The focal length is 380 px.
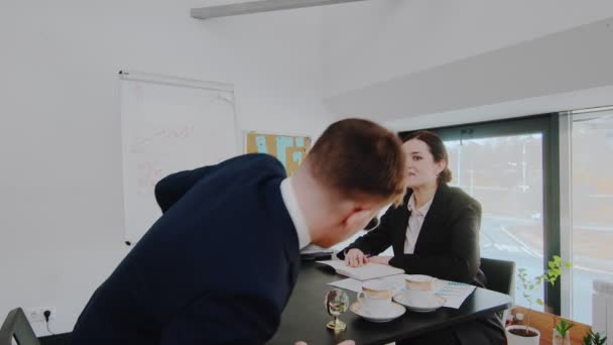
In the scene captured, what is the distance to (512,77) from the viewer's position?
84.6 inches

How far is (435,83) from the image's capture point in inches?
101

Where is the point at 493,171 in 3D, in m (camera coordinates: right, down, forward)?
(1.51, 0.00, 3.08)

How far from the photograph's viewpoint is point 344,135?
78 centimetres

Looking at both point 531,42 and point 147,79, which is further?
point 147,79

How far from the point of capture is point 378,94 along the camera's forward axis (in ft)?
10.1

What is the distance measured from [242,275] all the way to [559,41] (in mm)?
1983

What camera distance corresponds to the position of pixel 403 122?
10.7 feet

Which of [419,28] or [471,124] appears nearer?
[419,28]

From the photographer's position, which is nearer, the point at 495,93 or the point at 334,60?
the point at 495,93

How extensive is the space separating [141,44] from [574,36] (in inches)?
107

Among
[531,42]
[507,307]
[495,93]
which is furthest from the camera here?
[495,93]

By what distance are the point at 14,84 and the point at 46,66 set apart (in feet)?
0.73

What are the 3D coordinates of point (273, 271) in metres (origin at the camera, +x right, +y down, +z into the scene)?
(-0.06, 0.17, 0.65)

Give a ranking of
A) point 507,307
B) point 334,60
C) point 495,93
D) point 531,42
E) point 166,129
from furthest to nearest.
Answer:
point 334,60
point 166,129
point 495,93
point 531,42
point 507,307

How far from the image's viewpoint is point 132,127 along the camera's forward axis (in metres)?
2.59

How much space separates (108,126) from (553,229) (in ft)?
10.4

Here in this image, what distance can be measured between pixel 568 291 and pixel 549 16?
5.80ft

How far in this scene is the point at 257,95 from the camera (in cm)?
341

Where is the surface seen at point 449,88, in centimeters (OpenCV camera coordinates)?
(95, -56, 252)

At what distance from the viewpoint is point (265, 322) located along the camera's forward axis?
0.63 meters

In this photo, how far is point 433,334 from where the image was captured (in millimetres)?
1396

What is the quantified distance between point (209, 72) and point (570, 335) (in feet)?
10.1
